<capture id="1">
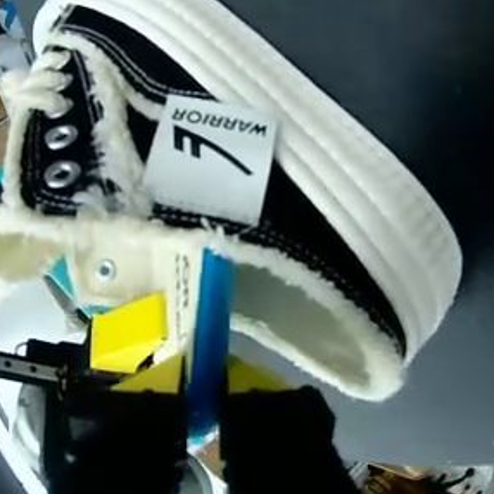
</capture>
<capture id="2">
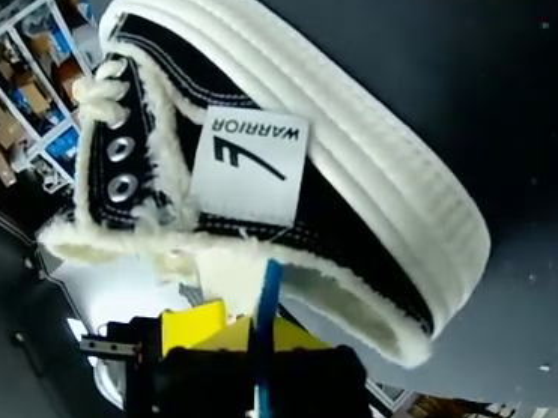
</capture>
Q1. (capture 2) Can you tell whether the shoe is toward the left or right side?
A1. right

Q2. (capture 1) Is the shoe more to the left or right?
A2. right

